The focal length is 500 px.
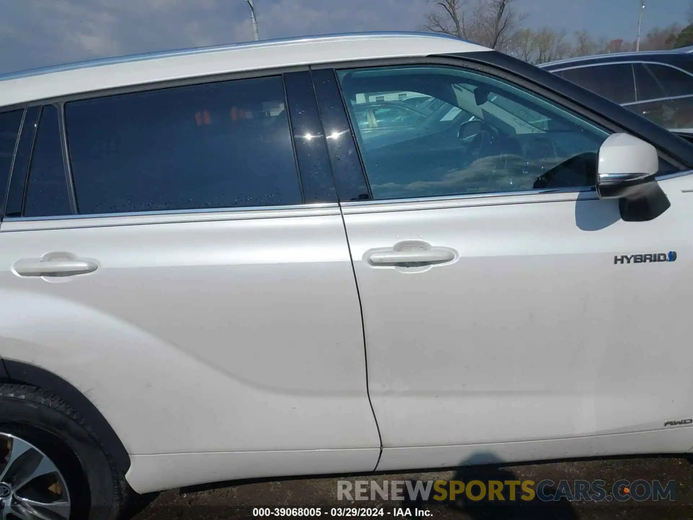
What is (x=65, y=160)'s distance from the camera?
1.85 m

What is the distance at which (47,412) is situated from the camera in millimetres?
1813

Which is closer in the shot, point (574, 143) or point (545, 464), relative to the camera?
point (574, 143)

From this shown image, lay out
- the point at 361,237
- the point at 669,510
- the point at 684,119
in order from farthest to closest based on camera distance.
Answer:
the point at 684,119
the point at 669,510
the point at 361,237

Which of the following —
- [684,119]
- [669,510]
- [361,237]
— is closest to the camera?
[361,237]

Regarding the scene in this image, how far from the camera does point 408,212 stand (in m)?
1.79

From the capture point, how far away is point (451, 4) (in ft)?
94.8

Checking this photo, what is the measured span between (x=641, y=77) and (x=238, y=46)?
264 inches

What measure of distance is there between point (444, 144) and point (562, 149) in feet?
1.49

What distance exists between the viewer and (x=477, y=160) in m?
1.95

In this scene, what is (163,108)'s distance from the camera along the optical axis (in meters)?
1.88

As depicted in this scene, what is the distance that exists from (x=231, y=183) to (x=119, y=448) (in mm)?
1098

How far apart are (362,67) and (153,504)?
216 cm

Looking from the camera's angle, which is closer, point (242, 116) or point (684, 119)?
point (242, 116)

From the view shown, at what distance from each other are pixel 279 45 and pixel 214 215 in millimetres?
726

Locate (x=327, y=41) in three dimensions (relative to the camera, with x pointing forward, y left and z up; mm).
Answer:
(1937, 75, 851)

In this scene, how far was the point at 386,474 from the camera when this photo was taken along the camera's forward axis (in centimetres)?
238

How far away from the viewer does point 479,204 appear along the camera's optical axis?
1804 millimetres

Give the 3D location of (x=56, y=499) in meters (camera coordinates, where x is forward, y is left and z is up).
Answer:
(1.95, 1.14, -0.94)

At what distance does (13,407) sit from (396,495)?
1.62 m

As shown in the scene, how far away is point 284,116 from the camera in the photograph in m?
1.87

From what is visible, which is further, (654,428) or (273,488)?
(273,488)

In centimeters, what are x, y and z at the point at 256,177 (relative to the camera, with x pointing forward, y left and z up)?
(184, 33, 31)
